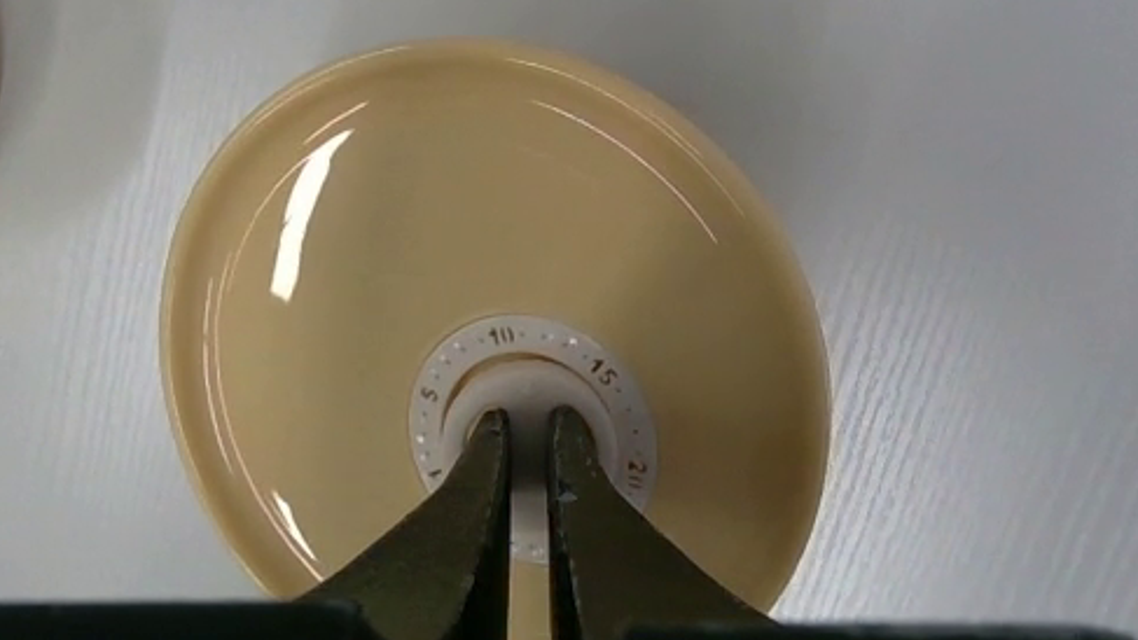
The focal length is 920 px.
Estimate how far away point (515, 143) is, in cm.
14.2
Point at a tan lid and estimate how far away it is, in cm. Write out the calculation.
Pixel: (426, 190)
Edge pixels: (165, 312), (819, 331)
Apparent size = √((819 − 165)² + (331 − 312)²) = 654 px
Physical size ≈ 11.0 cm
Distance from the camera = focal length × physical size ÷ apparent size = 920 × 11.0 ÷ 654 = 15.5 cm
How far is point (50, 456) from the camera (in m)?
0.26
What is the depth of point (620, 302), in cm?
14.6
